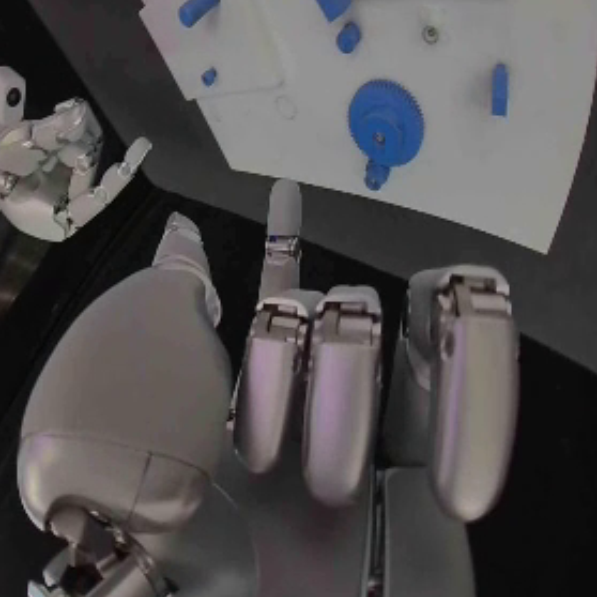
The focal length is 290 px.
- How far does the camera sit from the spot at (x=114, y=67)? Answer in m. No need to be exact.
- 0.34 m.
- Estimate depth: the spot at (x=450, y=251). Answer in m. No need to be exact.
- 0.28 m.
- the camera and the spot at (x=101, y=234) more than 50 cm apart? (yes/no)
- Yes.
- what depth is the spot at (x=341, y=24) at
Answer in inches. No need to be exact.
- 7 in.
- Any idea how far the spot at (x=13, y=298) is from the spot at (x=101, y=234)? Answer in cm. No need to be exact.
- 48 cm.
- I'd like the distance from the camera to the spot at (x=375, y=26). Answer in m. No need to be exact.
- 0.16 m.
